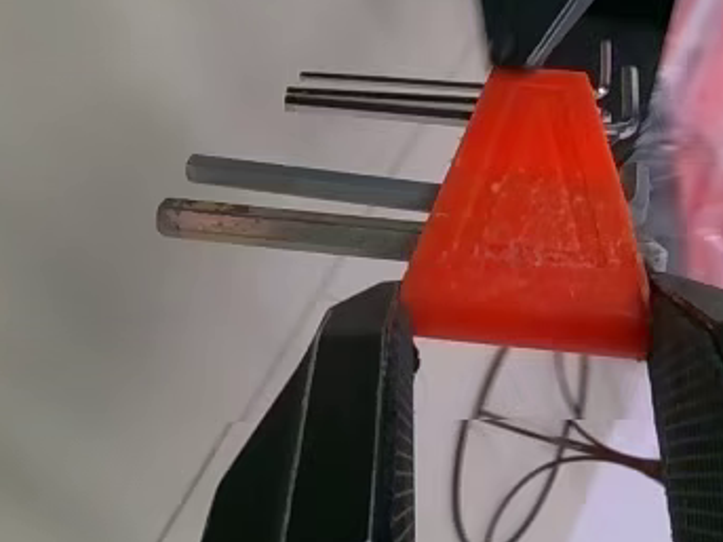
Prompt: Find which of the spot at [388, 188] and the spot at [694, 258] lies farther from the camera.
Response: the spot at [694, 258]

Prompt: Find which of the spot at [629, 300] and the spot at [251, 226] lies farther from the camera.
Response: the spot at [251, 226]

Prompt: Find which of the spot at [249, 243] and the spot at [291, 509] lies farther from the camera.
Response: the spot at [249, 243]

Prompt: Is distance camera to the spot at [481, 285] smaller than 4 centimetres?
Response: nope

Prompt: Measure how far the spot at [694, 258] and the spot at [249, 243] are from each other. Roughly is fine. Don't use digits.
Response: forty centimetres

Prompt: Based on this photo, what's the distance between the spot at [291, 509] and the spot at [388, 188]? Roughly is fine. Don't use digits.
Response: seven centimetres

